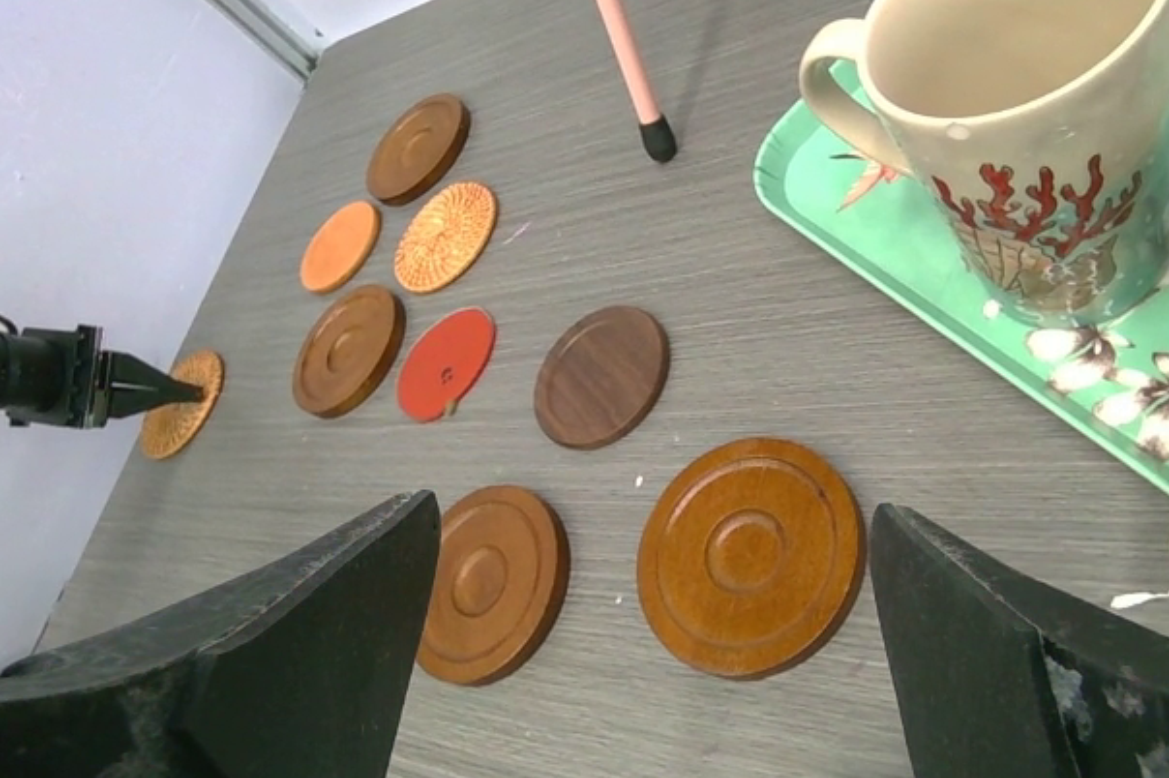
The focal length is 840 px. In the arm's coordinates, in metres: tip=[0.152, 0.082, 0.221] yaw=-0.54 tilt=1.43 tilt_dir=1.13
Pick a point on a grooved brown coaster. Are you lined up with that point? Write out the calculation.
Grooved brown coaster: at (604, 370)
Going straight down, the gripper lands at: (963, 718)
Gap right in the image ~ -0.164 m
Gap up in the image ~ 0.203 m
Image right, in the arm's axes = (cos(yaw), sin(yaw)) = (cos(-0.54), sin(-0.54)) = (0.858, -0.514)
Image up, in the arm's axes = (-sin(yaw), cos(yaw)) = (0.514, 0.858)
Move = gap right * image right + gap up * image up = -0.164 * (0.858, -0.514) + 0.203 * (0.514, 0.858) = (-0.036, 0.258) m
Target = tip + move = (0.152, 0.082) + (-0.036, 0.258) = (0.116, 0.340) m
Length of the move = sqrt((-0.036)**2 + 0.258**2) = 0.260 m
Lined up (within 0.02 m)? 0.260 >= 0.02, so no
